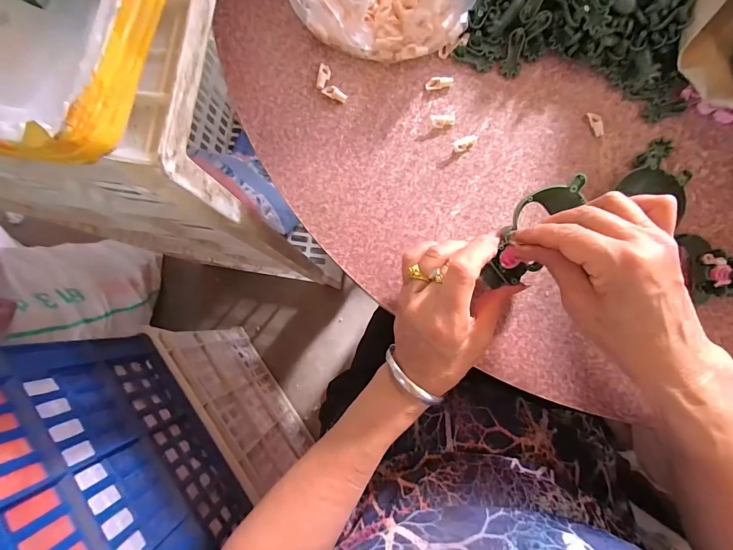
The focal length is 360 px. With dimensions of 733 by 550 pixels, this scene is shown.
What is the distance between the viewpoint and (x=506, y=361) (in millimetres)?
310

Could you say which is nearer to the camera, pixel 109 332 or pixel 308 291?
pixel 109 332

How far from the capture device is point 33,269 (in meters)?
0.749

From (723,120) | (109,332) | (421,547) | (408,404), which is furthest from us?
(109,332)

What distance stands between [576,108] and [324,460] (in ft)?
1.271

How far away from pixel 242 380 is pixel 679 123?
910 millimetres

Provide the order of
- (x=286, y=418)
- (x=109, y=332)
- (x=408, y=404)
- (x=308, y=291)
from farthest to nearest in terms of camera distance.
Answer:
(x=308, y=291)
(x=286, y=418)
(x=109, y=332)
(x=408, y=404)

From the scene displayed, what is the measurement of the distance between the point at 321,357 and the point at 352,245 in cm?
79.2

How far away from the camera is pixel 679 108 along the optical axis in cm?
32.8

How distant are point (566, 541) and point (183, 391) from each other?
0.595 m

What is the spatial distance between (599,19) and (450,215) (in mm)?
209

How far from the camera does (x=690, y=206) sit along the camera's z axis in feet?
1.066

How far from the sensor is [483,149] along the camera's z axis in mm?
331

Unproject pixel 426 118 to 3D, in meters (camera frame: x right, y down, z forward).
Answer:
(0.057, -0.149, 0.335)

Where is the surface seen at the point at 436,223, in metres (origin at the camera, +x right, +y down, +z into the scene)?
(0.064, -0.047, 0.324)

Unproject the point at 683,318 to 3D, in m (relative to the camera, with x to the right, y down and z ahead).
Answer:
(0.185, 0.025, 0.207)

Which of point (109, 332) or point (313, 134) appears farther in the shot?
point (109, 332)

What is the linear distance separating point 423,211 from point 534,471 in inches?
9.91

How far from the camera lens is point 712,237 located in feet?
1.046

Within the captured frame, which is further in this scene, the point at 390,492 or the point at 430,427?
the point at 430,427

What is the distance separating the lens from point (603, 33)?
1.010 feet

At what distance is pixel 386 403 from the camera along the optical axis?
28.7 cm

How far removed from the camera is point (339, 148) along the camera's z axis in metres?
0.335
